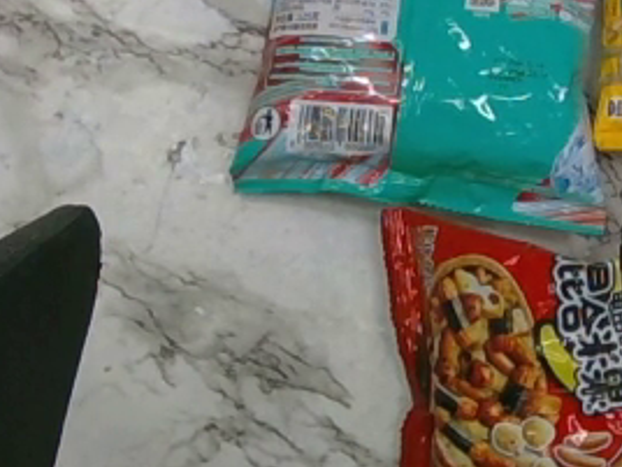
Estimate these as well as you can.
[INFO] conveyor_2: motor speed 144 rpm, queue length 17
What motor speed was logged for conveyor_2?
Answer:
The logged motor speed was 144 rpm.
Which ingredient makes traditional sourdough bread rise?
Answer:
A sourdough starter (wild yeast)
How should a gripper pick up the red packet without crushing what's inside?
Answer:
Gently, with a light grip
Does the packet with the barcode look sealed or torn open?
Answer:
Sealed
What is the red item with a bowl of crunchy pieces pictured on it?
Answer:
A packet of snack mix
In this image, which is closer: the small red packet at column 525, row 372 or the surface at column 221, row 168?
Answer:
the small red packet at column 525, row 372
